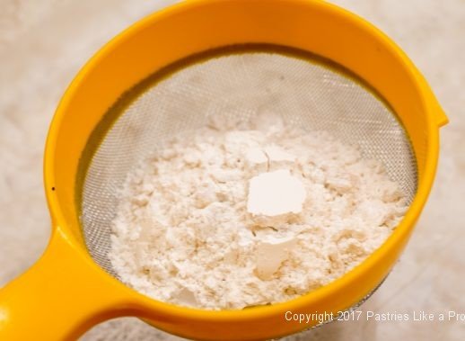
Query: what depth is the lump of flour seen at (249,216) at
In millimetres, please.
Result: Roughly 357mm.
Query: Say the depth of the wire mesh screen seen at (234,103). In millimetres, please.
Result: Roughly 420mm.
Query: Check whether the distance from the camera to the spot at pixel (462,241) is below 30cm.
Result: No.
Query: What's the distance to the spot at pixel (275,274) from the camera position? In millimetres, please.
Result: Roughly 346mm.
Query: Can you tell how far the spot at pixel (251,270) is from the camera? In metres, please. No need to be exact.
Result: Roughly 0.35m.
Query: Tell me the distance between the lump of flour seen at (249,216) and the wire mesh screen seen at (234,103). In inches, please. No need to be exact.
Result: Roughly 3in.
